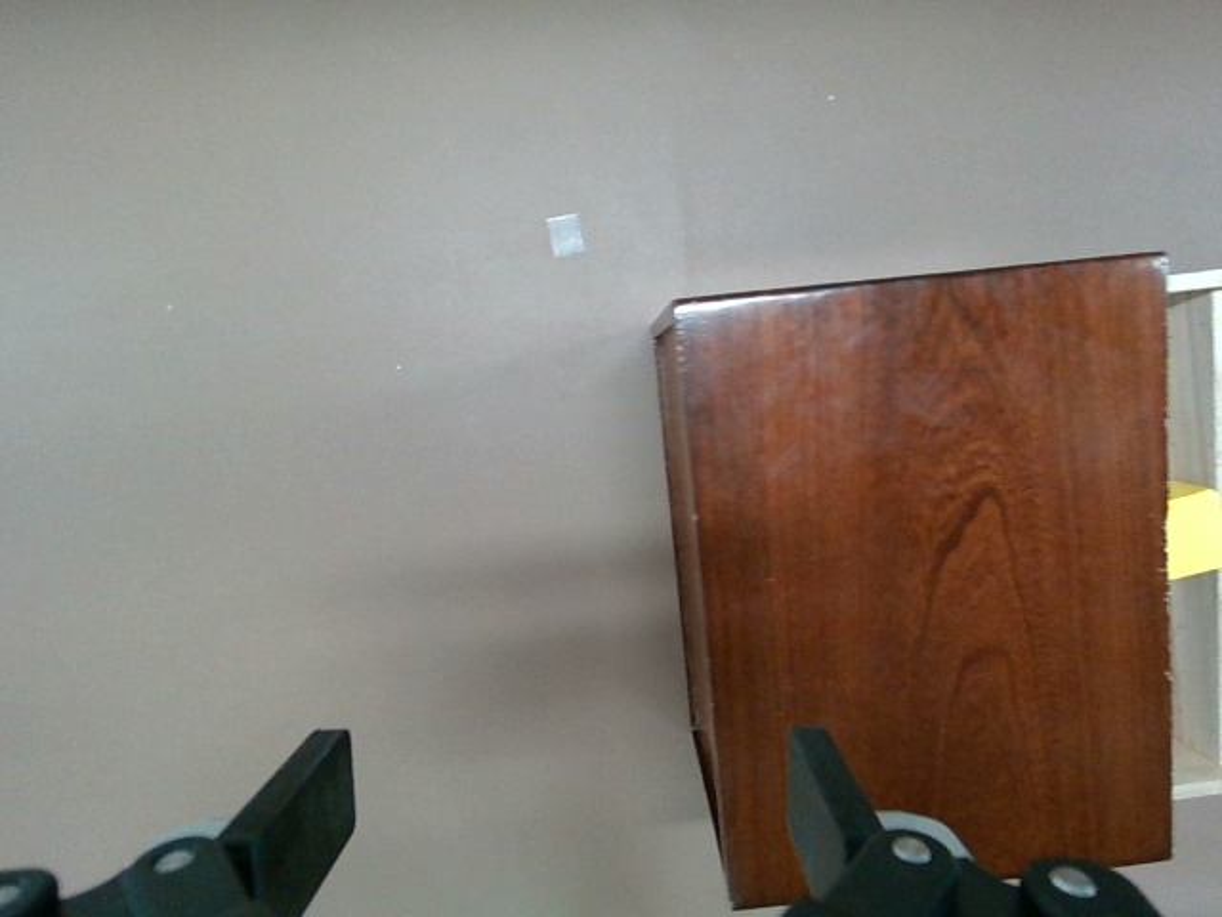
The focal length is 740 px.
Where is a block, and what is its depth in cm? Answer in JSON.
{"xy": [1194, 533], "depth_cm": 43.2}
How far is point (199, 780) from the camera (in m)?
0.620
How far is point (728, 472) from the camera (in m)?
0.385
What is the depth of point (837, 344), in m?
0.379
